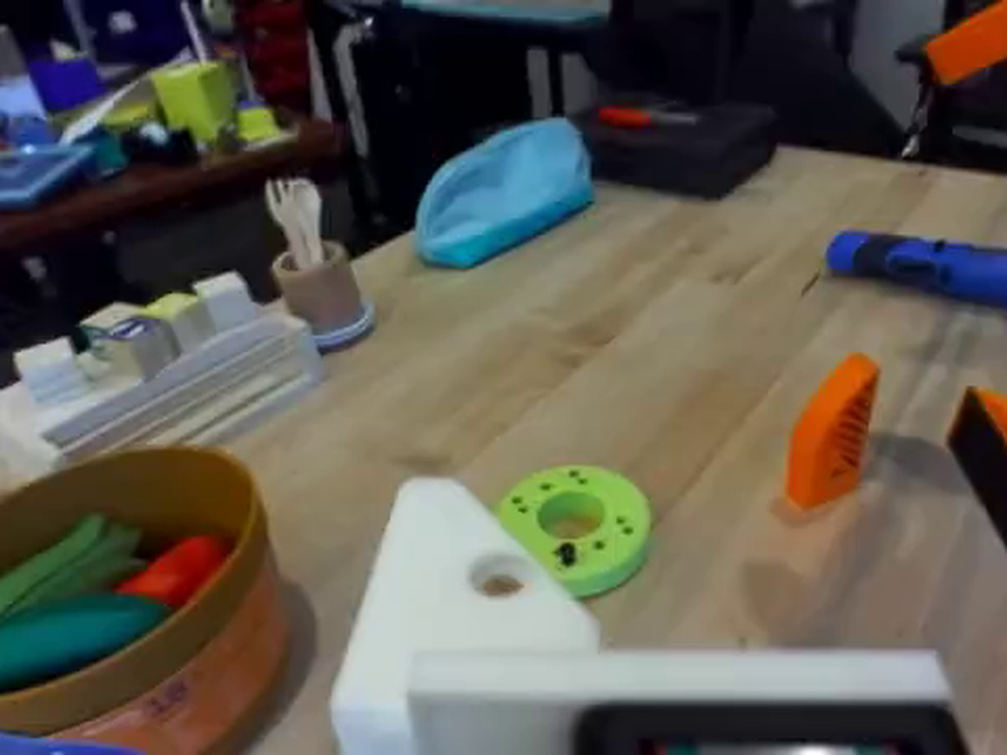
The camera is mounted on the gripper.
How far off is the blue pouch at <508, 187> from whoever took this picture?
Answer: 76.2 cm.
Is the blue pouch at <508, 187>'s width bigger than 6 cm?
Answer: Yes.
